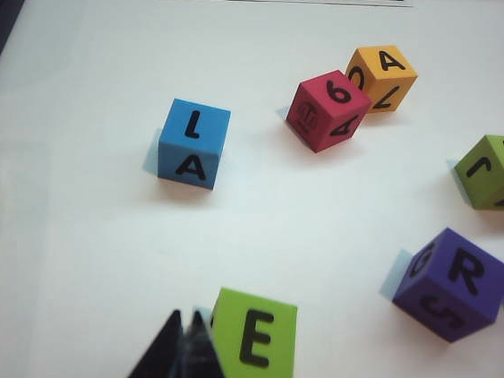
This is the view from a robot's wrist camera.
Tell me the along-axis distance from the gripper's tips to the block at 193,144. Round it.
about 22 cm

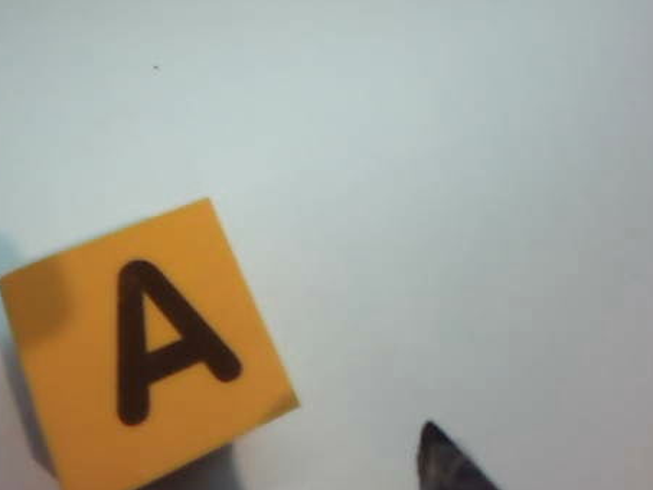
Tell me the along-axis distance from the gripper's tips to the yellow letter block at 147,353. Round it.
about 4 cm

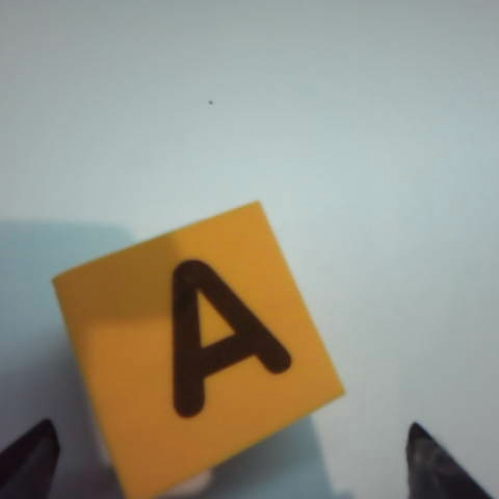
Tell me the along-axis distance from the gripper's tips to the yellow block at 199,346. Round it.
about 1 cm

